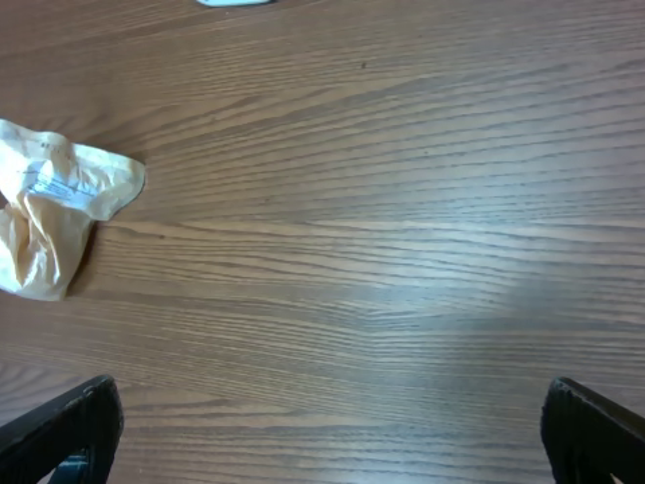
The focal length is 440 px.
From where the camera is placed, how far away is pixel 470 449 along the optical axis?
0.326 metres

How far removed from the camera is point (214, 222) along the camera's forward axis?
41.9 cm

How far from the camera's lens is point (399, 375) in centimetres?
34.9

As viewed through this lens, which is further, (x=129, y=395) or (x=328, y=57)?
(x=129, y=395)

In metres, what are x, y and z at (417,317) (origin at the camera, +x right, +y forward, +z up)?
(0.076, 0.347, -0.061)

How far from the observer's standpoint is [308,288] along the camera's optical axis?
0.382 meters

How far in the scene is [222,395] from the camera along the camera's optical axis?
0.403m

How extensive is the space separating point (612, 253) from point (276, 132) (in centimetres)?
28.9

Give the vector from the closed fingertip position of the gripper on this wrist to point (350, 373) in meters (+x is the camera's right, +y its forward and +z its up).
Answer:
(0.022, 0.268, -0.075)

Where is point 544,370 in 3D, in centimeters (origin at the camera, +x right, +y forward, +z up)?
(16.2, 31.3, -9.3)

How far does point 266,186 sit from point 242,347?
14.9cm

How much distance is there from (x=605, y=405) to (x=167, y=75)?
18.76 inches

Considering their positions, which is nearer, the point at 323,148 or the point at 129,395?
the point at 323,148

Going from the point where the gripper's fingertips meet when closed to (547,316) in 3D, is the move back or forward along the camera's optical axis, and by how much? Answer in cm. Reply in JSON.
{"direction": "forward", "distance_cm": 22.1}

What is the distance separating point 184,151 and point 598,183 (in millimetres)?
364

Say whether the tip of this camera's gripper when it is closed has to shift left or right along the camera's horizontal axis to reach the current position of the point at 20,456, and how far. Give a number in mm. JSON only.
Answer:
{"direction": "left", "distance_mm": 47}

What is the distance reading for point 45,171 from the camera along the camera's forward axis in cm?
41.2

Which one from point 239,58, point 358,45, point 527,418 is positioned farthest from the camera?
point 239,58

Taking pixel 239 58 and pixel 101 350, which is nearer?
pixel 239 58

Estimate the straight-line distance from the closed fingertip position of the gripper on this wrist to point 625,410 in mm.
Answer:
56

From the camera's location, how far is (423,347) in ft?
1.129

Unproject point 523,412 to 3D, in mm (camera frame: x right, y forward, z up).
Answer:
(147, 316, -125)

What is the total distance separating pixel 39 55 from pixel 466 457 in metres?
0.623

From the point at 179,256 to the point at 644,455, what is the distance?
0.413 metres

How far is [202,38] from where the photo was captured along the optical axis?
44.1 cm

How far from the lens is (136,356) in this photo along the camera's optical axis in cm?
44.0

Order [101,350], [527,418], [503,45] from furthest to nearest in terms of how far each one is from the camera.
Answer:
[101,350] > [503,45] > [527,418]
